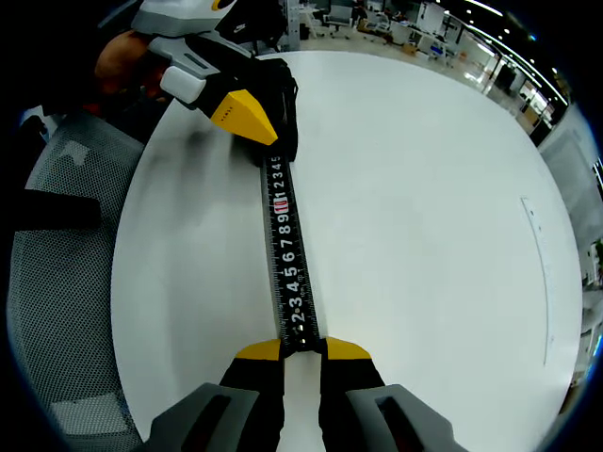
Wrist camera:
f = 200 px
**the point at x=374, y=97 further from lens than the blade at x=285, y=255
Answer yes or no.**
yes

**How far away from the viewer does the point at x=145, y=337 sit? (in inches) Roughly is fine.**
Maybe 5 inches.

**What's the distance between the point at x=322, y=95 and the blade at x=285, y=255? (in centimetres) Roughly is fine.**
21 centimetres or so.

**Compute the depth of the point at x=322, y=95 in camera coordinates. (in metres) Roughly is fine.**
I'd estimate 0.20 metres.

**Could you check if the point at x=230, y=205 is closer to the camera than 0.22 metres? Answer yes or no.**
yes

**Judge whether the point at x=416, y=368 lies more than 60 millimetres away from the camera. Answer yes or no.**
yes

